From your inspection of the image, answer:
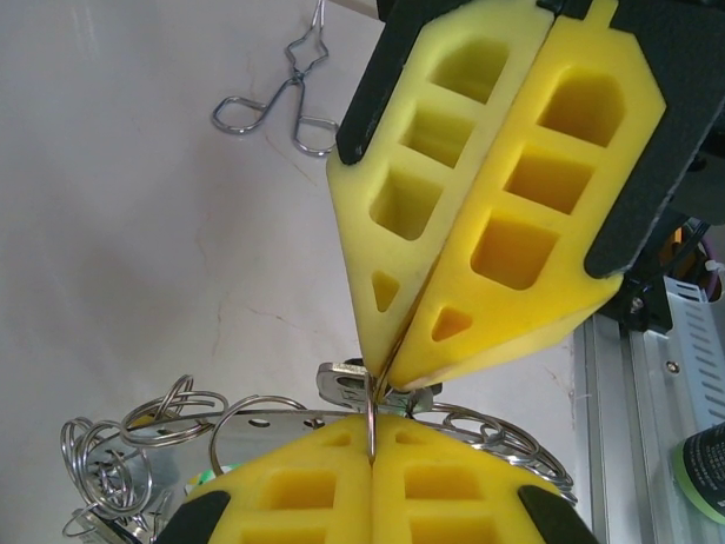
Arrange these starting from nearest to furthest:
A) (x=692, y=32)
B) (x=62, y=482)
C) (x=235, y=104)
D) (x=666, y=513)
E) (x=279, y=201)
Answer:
(x=692, y=32), (x=62, y=482), (x=666, y=513), (x=279, y=201), (x=235, y=104)

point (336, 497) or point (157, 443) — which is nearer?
point (336, 497)

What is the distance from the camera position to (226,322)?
0.268 meters

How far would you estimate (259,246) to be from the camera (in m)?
0.307

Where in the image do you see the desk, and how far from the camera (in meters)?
(131, 258), 0.278 meters

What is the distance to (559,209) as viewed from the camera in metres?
0.074

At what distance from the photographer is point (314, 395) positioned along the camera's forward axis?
0.836ft

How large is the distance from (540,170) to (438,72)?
0.077 ft

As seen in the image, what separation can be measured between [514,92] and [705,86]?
0.025 metres

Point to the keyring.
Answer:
[372,408]

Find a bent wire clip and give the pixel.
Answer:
(298, 79)

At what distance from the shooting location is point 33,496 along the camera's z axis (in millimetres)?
197

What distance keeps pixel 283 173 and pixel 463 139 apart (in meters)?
0.297

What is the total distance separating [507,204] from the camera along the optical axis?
0.226 ft

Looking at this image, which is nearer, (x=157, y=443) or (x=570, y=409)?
(x=157, y=443)

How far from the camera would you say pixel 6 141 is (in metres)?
0.309

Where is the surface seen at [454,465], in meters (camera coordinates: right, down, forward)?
(0.014, 0.030, 0.071)

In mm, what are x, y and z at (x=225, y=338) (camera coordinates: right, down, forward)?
(-77, 38, 262)

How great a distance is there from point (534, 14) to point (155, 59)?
423 mm

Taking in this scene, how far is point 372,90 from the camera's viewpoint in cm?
7.6
